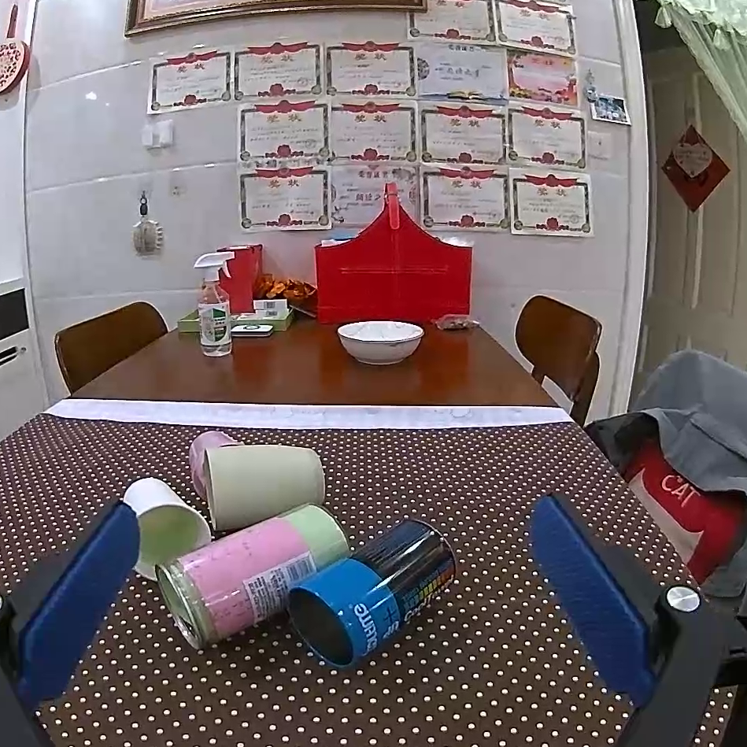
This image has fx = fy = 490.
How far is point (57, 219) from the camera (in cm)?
145.6
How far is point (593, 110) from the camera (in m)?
1.25
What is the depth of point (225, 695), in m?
0.26
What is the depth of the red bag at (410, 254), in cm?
130.1
